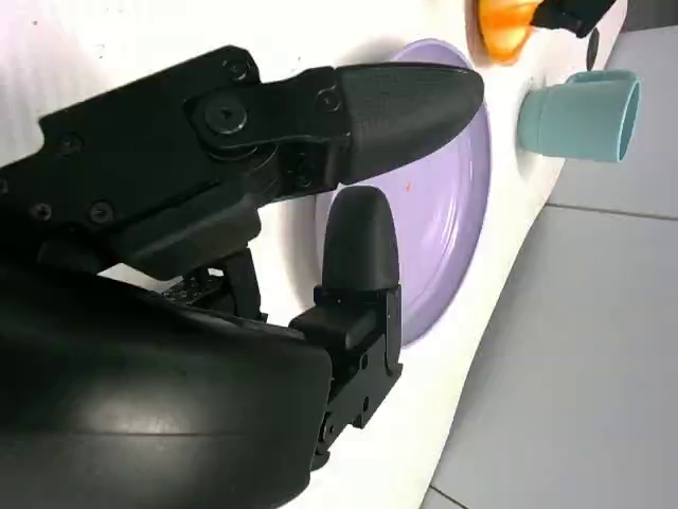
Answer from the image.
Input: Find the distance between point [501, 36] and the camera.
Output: The camera is 0.340 m from point [501, 36].
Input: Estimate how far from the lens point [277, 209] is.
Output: Roughly 0.226 m.
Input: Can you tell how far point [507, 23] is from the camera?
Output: I'd say 0.331 m.
